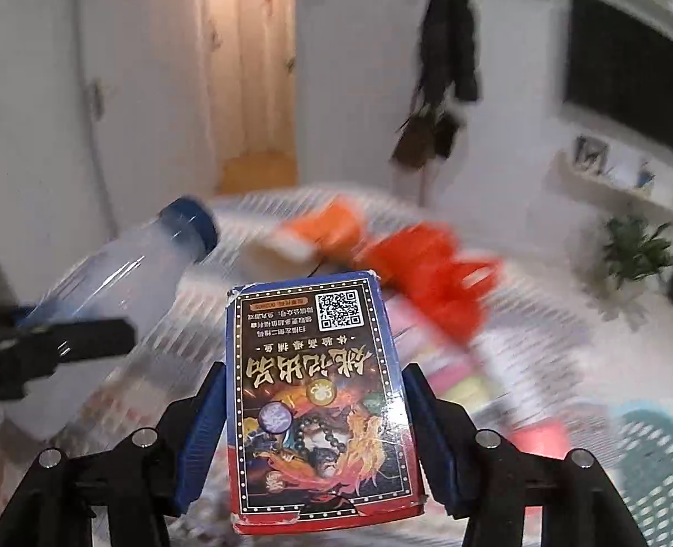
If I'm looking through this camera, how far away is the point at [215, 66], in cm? Roughly 243.2 cm from the viewpoint.
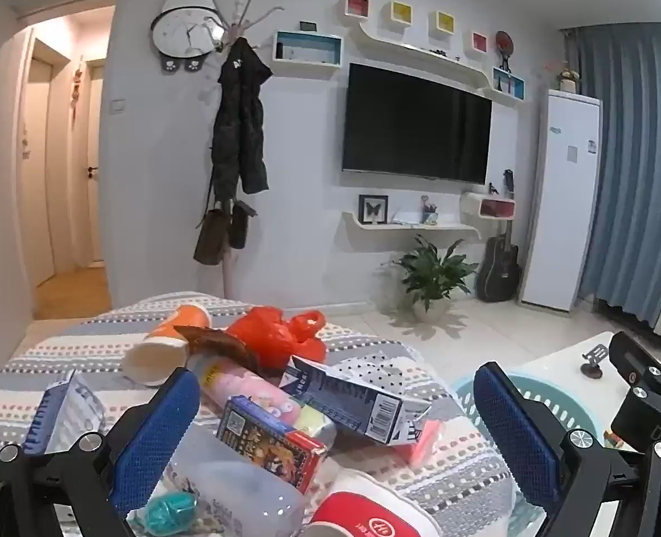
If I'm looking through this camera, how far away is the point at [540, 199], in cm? Roughly 220.0 cm from the viewpoint.
